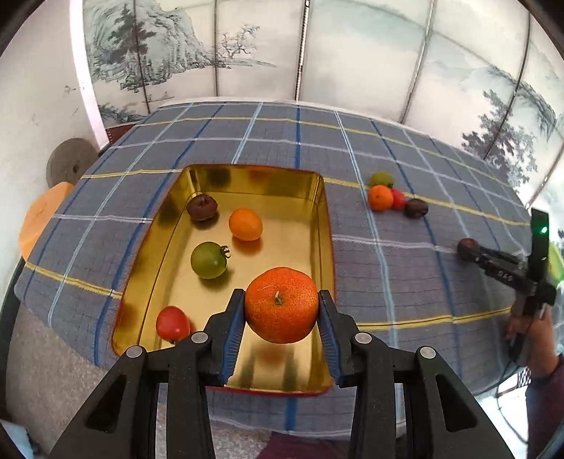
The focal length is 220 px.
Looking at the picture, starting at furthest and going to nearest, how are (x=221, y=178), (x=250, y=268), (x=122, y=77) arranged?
(x=122, y=77) → (x=221, y=178) → (x=250, y=268)

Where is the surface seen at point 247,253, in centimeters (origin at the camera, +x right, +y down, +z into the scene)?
(-3.8, 2.6, 24.2)

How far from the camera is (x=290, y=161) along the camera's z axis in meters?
0.358

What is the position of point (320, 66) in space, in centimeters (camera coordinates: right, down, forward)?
(15.8, -66.4, 72.1)

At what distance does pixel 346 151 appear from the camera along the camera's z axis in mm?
401

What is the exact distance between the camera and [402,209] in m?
0.301

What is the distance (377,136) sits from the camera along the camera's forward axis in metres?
0.472

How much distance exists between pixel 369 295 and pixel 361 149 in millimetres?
313

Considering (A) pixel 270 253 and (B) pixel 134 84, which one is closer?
(A) pixel 270 253

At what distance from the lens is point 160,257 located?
218mm

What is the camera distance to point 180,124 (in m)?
0.446

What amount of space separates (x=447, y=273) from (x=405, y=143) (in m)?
0.378

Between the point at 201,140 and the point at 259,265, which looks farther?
the point at 201,140

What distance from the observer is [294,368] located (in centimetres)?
16.9

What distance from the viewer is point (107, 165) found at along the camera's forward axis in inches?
13.50

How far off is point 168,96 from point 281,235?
50.86 inches

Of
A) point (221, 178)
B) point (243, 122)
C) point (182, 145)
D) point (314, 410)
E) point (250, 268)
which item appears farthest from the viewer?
point (243, 122)

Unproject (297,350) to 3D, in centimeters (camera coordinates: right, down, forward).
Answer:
(1.5, 10.9, 18.0)

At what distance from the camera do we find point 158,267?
0.702 ft

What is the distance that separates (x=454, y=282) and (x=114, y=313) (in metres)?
0.421

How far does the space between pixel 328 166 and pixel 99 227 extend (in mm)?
377

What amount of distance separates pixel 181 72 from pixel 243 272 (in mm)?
1256

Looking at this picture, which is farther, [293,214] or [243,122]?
[243,122]
